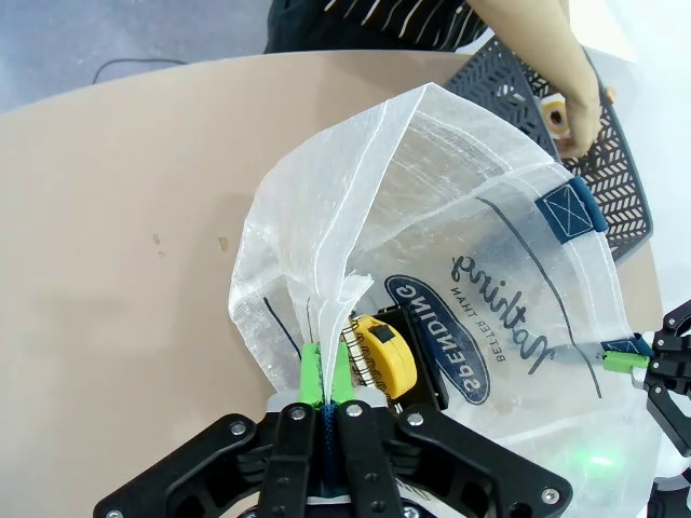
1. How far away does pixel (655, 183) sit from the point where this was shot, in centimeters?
106.5 cm
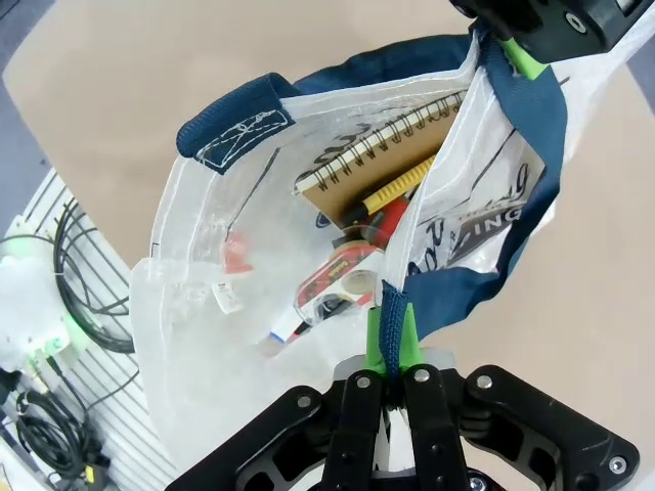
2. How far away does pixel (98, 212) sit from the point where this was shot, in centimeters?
33.9 cm
